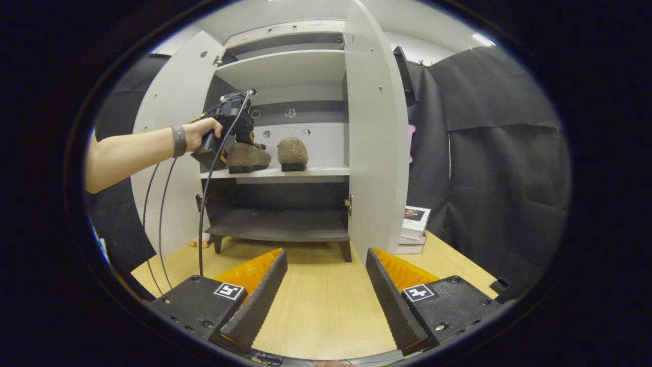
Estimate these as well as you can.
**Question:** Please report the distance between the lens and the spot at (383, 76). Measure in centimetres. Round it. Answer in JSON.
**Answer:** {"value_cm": 13}

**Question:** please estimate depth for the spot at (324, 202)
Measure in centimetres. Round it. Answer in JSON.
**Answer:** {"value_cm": 62}

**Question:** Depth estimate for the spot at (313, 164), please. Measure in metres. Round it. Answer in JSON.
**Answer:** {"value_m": 0.64}

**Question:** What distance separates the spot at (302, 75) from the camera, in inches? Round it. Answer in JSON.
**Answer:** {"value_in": 19}

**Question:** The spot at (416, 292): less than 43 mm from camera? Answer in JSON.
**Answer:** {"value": false}

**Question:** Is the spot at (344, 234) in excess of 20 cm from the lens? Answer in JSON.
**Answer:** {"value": true}

